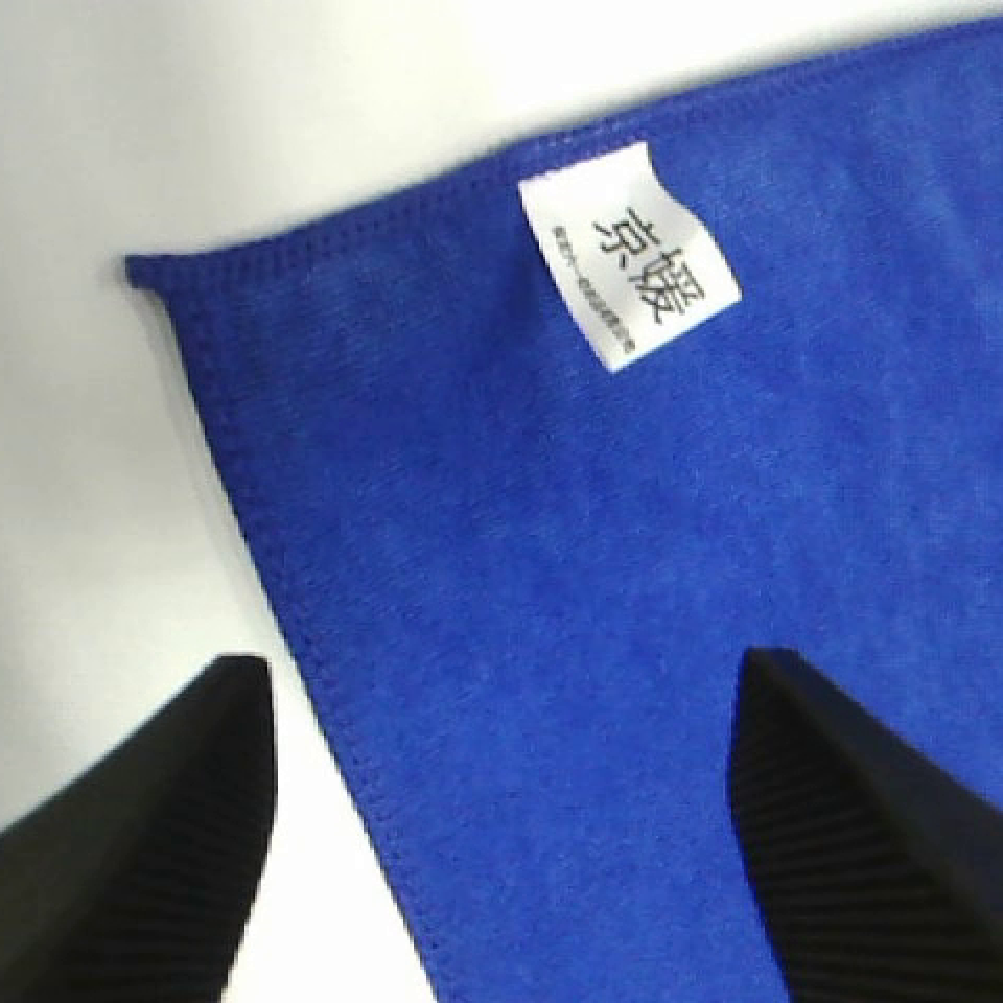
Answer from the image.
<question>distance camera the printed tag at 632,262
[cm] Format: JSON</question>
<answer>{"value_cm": 17.0}</answer>
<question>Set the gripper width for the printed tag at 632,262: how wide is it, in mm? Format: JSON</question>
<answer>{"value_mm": 25}</answer>
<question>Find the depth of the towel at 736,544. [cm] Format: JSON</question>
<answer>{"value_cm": 20.4}</answer>
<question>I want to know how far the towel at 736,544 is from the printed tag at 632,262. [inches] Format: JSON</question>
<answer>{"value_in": 2.5}</answer>
